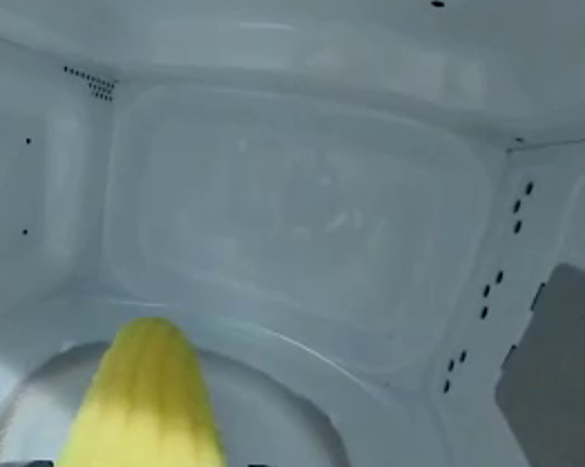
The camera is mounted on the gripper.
<question>What is the distance between the camera and the spot at pixel <240, 463>? I need it in millimeters. Reply in plain English.</question>
<answer>The spot at pixel <240, 463> sits about 134 millimetres away.</answer>
<question>Which is closer: the white microwave located at <286, 217>, the spot at pixel <7, 50>? Reply in plain English.</question>
<answer>The spot at pixel <7, 50> is nearer.</answer>
<question>Say the depth of the spot at pixel <340, 410>. I need it in millimeters. Reply in plain English.</question>
<answer>Maybe 194 millimetres.</answer>
<question>Given the spot at pixel <166, 159> and the spot at pixel <10, 253>, return the one closer to the camera. Reply in plain English.</question>
<answer>Closer: the spot at pixel <10, 253></answer>
<question>For this image, determine the depth of the spot at pixel <144, 173>. I need it in millimeters. Reply in plain English.</question>
<answer>Looks like 250 millimetres.</answer>
